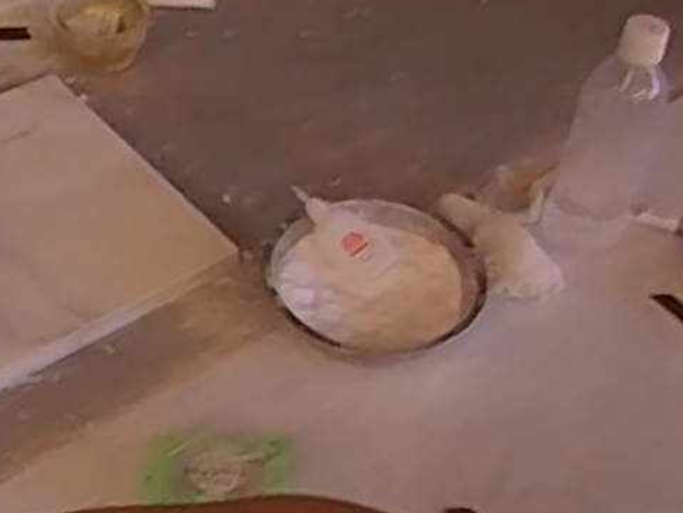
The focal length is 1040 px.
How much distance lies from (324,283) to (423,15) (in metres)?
0.62

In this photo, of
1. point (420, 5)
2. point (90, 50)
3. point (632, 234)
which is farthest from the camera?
point (420, 5)

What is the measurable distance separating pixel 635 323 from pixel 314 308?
26.5 cm

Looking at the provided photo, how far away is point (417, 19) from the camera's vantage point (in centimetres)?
132.8

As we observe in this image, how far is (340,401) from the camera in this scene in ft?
2.44

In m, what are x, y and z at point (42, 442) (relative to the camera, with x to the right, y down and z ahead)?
(-0.210, 0.130, 0.712)

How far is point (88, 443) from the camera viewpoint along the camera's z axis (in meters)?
0.71

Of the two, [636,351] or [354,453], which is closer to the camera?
[354,453]

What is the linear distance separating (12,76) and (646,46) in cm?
60.7

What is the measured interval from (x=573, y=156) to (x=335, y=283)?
0.23 m

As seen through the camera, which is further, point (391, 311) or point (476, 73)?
point (476, 73)

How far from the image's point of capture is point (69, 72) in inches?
40.82

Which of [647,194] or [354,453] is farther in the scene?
[647,194]

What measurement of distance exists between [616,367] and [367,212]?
8.82 inches

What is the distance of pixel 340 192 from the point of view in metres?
0.93

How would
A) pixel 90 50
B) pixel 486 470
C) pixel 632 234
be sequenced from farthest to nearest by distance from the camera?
1. pixel 90 50
2. pixel 632 234
3. pixel 486 470

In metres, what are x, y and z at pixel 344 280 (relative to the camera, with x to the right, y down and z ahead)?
(0.002, 0.018, 0.809)

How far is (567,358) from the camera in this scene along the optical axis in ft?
2.60

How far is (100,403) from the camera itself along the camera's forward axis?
2.430ft

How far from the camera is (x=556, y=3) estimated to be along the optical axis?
1.32 metres

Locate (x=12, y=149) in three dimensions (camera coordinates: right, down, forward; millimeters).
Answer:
(-293, -95, 909)

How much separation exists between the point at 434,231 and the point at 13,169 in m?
0.37

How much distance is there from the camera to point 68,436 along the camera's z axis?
71.7 cm
